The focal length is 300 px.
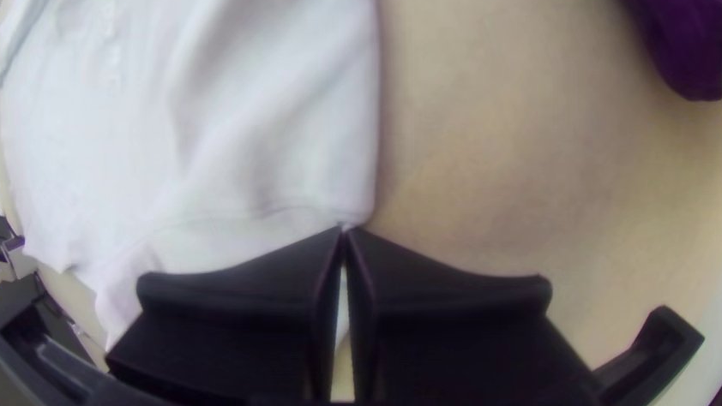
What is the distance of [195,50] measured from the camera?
101 millimetres

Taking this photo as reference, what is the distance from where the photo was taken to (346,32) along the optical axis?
0.091m

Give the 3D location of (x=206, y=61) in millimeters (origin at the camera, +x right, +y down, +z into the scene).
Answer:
(-66, -59, 102)

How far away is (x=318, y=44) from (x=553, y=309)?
160 millimetres

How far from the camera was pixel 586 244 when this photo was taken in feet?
0.341

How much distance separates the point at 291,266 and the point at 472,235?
0.075 meters

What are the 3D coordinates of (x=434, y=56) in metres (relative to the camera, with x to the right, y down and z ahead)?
(0.026, -0.049, 0.089)

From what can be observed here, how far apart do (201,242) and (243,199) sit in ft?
0.142

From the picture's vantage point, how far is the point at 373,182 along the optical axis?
107mm

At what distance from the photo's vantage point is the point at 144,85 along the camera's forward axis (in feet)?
0.365

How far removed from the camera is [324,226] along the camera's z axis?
0.115 metres

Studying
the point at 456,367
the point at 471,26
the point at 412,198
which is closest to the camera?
the point at 456,367

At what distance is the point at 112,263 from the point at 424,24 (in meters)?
0.255

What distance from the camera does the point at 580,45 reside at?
7.7 cm

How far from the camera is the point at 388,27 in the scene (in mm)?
88

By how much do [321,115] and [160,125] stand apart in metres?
0.086

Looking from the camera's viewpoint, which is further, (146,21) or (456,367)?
(146,21)

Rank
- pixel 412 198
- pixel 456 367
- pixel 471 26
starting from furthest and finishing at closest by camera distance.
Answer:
pixel 412 198
pixel 471 26
pixel 456 367

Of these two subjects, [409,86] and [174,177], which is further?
[174,177]

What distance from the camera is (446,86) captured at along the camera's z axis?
0.304 ft

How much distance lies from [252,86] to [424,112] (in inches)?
2.62

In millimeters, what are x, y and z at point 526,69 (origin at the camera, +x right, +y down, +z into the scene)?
(60, -45, 85)

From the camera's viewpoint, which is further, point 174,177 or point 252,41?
point 174,177
